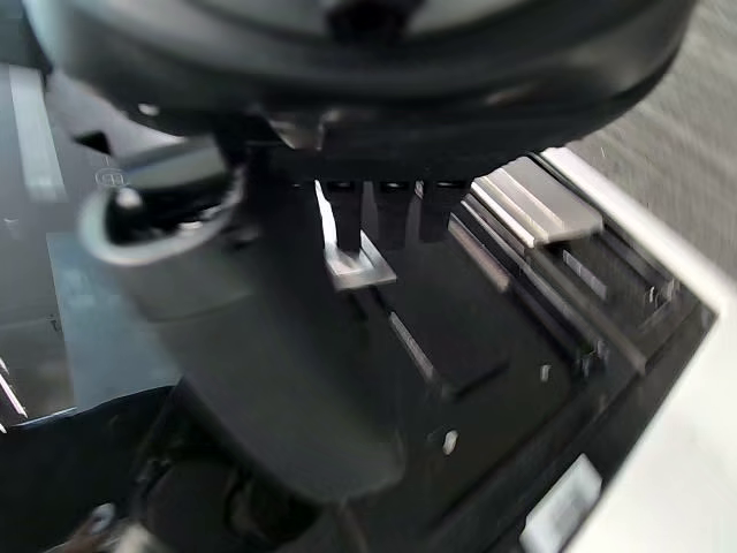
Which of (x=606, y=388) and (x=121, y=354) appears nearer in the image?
(x=121, y=354)

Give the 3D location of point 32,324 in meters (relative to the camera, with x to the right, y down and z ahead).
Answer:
(-0.134, 0.016, 0.135)

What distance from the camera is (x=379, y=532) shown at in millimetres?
132

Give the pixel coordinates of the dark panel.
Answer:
(461, 334)

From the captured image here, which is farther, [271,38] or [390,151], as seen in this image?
[390,151]

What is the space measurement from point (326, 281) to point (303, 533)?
112mm

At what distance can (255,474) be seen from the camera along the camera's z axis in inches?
4.62

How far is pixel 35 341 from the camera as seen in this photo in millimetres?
135

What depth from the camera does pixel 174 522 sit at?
0.109 meters

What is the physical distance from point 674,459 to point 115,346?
0.279 m

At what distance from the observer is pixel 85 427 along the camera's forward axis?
0.387ft

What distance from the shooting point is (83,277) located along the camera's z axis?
0.140m

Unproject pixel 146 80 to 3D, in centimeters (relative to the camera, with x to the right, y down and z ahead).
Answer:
(-2.9, -2.7, 4.5)

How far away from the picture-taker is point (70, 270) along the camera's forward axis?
14.3cm

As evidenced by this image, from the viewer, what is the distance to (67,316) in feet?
0.394

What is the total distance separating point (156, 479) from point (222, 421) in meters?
0.070

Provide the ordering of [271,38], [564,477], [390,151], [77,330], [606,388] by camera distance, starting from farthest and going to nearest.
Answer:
[606,388] > [564,477] > [77,330] > [390,151] > [271,38]

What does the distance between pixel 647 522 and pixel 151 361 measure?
0.741 ft
